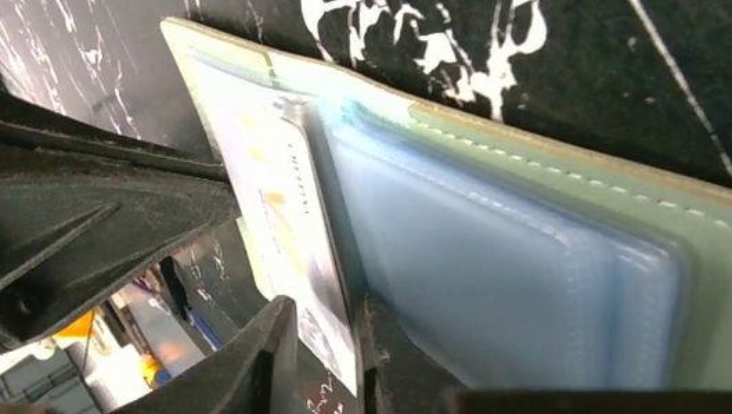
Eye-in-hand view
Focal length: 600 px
**In terms of depth, which comes first from the camera: pixel column 604, row 157 or pixel column 72, row 279? Answer in a sentence.**
Between pixel column 72, row 279 and pixel column 604, row 157, the nearer to the camera turns out to be pixel column 604, row 157.

**Is pixel column 21, row 39 at a shallower depth than pixel column 558, row 234?**
No.

**Quick one: depth of pixel column 633, row 299? Answer in a sentence.**
Pixel column 633, row 299 has a depth from the camera of 8.2 centimeters.

